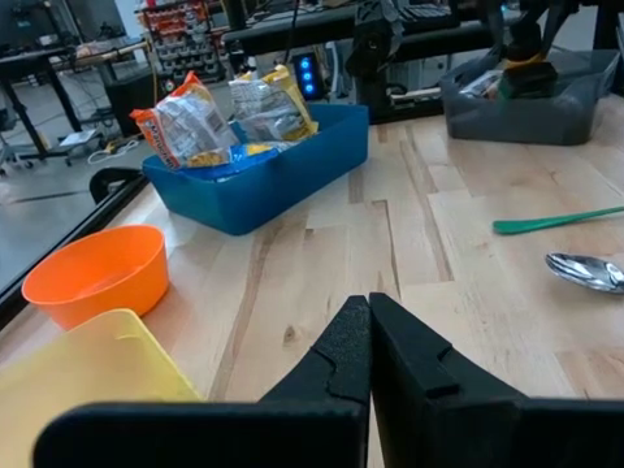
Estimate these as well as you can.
depth gap the spot at (98, 125) vs the spot at (589, 265): 4488 millimetres.
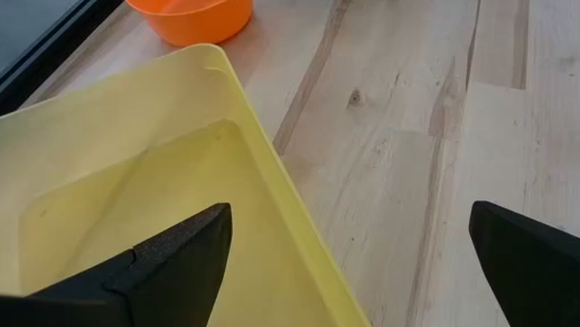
depth gap the spot at (393, 183) vs the spot at (221, 274): 143 millimetres.
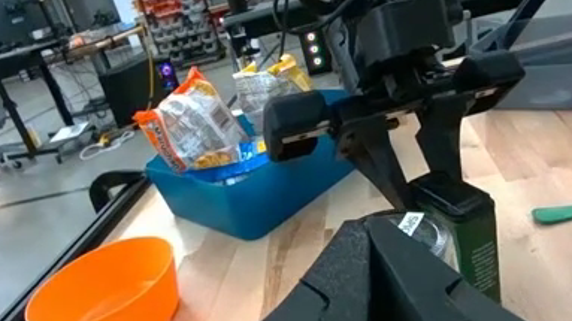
depth gap the spot at (85, 63) vs the spot at (366, 290): 5005 millimetres.
